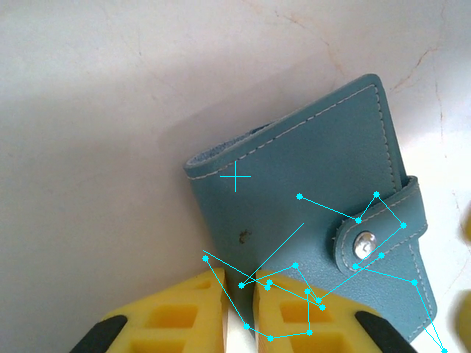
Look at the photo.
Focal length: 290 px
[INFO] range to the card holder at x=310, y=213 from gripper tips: 0.032 m.
